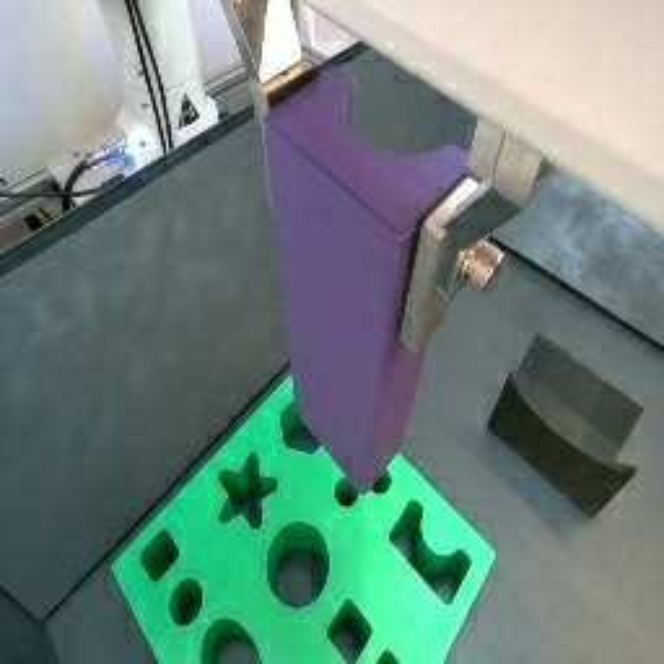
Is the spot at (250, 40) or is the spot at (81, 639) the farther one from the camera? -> I'd go with the spot at (81, 639).
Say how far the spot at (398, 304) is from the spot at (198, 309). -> It's about 34.8 centimeters.
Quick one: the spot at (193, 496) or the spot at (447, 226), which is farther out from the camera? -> Looks like the spot at (193, 496).
